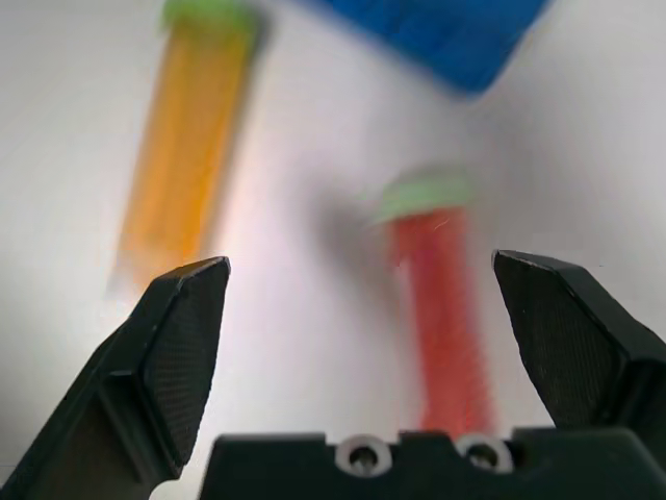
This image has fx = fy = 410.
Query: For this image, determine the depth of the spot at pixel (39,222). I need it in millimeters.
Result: Approximately 170 millimeters.
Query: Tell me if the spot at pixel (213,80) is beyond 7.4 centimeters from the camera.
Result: Yes.
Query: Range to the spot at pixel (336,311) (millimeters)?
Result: Approximately 168 millimeters.
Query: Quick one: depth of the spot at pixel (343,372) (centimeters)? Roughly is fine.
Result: Approximately 17 centimeters.
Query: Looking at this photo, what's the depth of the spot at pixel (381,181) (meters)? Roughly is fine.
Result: Approximately 0.17 meters.
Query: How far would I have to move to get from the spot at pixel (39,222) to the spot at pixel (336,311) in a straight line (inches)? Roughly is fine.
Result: Approximately 5 inches.
